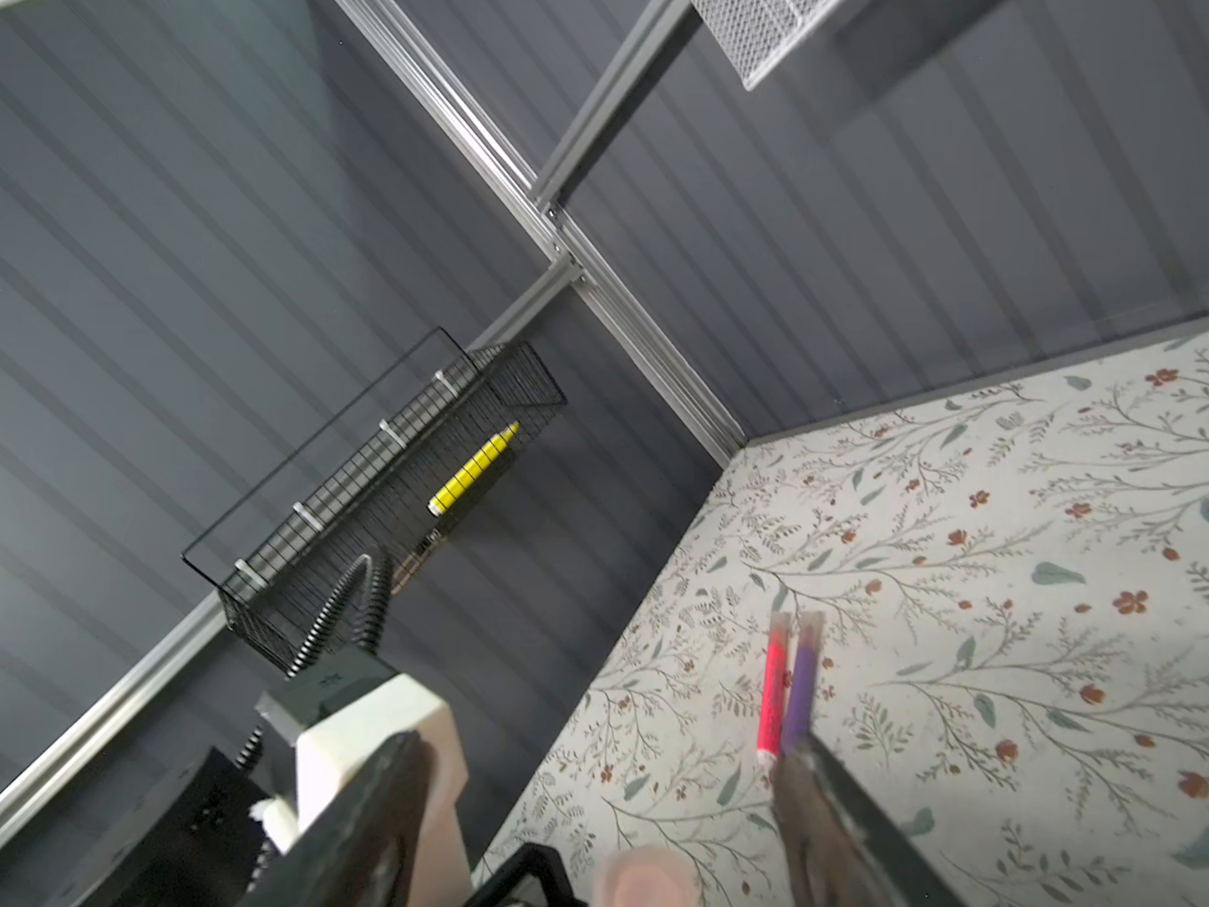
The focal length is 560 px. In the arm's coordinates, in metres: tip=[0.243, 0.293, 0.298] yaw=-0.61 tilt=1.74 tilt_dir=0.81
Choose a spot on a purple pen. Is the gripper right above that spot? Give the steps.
Purple pen: at (801, 697)
Going straight down, the gripper lands at: (680, 851)
Gap right in the image ≈ -0.019 m (as if seen from straight overhead; perspective puts the point's pixel right of the landing spot)
Gap up in the image ≈ 0.299 m
Image right, in the arm's axes = (cos(yaw), sin(yaw)) = (cos(-0.61), sin(-0.61)) = (0.820, -0.573)
Image up, in the arm's axes = (-sin(yaw), cos(yaw)) = (0.573, 0.820)
Move = gap right × image right + gap up × image up = -0.019 × (0.820, -0.573) + 0.299 × (0.573, 0.820) = (0.156, 0.256) m
New position = tip + move = (0.243, 0.293) + (0.156, 0.256) = (0.399, 0.549) m
Distance to move = √(0.156² + 0.256²) = 0.300 m
Lined up (within 0.02 m)? 0.300 ≥ 0.02, so no
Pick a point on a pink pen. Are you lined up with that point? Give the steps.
Pink pen: at (779, 649)
Going straight down, the gripper lands at: (680, 851)
Gap right in the image ≈ -0.016 m (as if seen from straight overhead; perspective puts the point's pixel right of the landing spot)
Gap up in the image ≈ 0.353 m
Image right, in the arm's axes = (cos(yaw), sin(yaw)) = (cos(-0.61), sin(-0.61)) = (0.820, -0.573)
Image up, in the arm's axes = (-sin(yaw), cos(yaw)) = (0.573, 0.820)
Move = gap right × image right + gap up × image up = -0.016 × (0.820, -0.573) + 0.353 × (0.573, 0.820) = (0.189, 0.299) m
New position = tip + move = (0.243, 0.293) + (0.189, 0.299) = (0.432, 0.592) m
Distance to move = √(0.189² + 0.299²) = 0.354 m
Lined up (within 0.02 m)? 0.354 ≥ 0.02, so no
